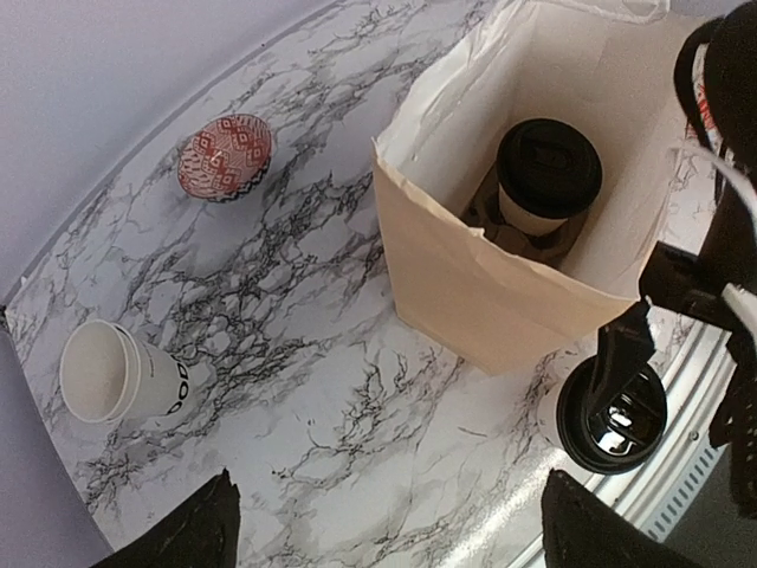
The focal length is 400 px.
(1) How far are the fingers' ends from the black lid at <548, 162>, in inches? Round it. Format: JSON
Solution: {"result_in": 11}
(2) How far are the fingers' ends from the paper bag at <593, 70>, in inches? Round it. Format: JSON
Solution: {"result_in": 13}
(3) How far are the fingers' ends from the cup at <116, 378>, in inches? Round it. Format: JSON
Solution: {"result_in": 11}
